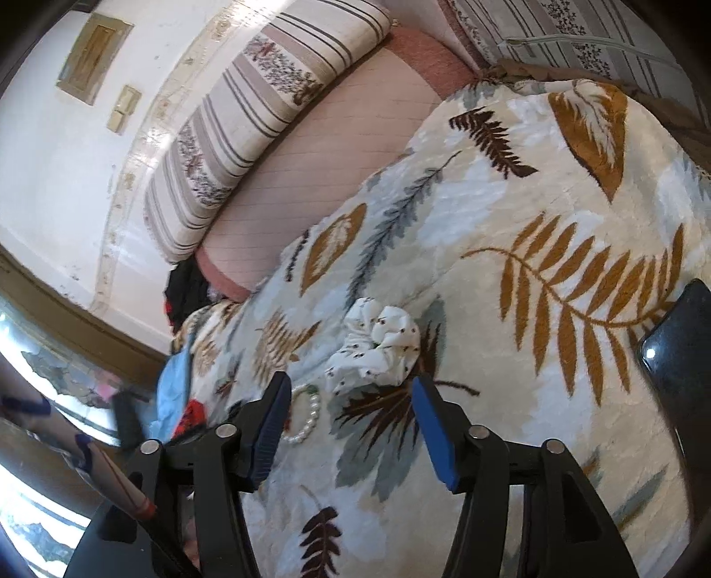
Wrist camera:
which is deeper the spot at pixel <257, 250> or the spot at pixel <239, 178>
The spot at pixel <257, 250>.
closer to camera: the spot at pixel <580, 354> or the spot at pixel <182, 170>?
The spot at pixel <580, 354>.
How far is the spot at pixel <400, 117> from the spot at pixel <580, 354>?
~18.6 inches.
